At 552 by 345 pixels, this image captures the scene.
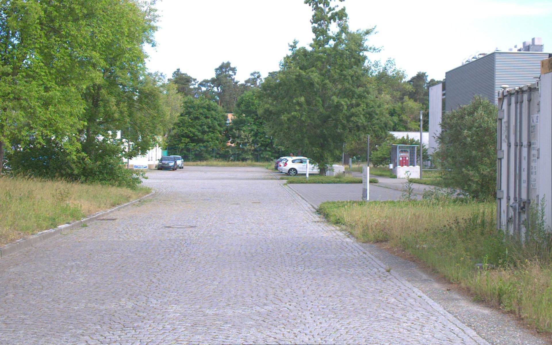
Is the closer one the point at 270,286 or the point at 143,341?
the point at 143,341

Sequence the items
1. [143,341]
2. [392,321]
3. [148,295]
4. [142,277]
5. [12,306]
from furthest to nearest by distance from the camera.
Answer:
1. [142,277]
2. [148,295]
3. [12,306]
4. [392,321]
5. [143,341]

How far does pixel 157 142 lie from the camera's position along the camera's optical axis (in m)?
37.8

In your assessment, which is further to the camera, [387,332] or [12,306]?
[12,306]

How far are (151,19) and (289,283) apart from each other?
2673cm

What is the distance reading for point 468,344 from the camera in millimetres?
8324

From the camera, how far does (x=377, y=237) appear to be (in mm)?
18022

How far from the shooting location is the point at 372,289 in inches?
467

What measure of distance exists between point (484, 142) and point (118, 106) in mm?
14508

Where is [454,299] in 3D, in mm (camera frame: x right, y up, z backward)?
(2037, -1460, -11110)

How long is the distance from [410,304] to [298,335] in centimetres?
231

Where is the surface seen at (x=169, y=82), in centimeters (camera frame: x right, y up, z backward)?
(-402, 332, -3786)

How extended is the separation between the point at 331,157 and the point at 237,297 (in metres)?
55.3

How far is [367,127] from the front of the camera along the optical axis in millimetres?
67389

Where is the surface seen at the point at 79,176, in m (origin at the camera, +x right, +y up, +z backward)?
(-7.45, -0.29, -37.75)

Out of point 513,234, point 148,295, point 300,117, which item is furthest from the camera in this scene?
point 300,117

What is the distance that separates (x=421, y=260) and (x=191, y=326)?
6.49 m

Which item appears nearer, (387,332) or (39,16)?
(387,332)

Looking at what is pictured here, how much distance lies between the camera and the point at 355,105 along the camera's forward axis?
63.5m

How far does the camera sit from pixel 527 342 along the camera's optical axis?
847 centimetres

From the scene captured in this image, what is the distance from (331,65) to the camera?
6758cm

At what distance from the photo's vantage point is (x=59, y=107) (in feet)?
92.1

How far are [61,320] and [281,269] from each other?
15.6ft
